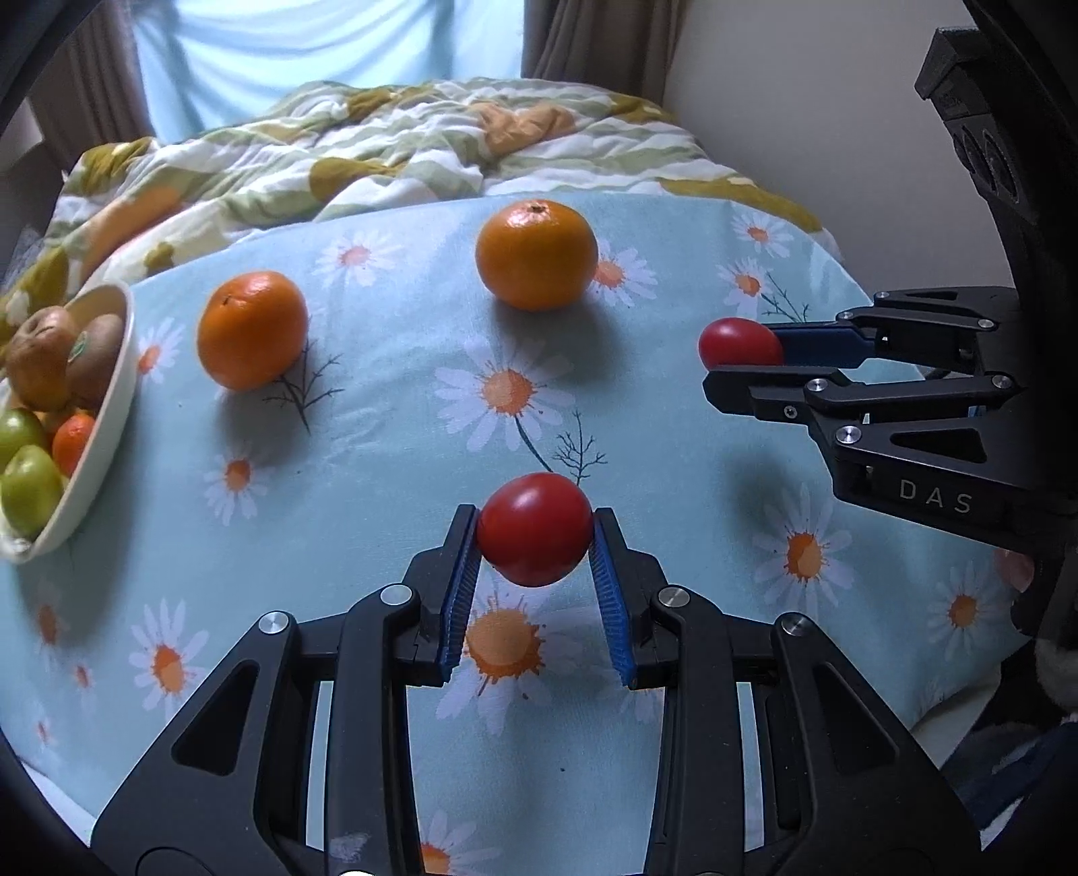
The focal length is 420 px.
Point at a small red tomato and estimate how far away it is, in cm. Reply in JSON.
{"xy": [533, 530], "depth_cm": 10.3}
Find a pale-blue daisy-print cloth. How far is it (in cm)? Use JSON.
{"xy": [297, 494], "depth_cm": 14.8}
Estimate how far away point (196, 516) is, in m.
0.135
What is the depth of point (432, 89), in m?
0.741
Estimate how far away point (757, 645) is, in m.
0.063
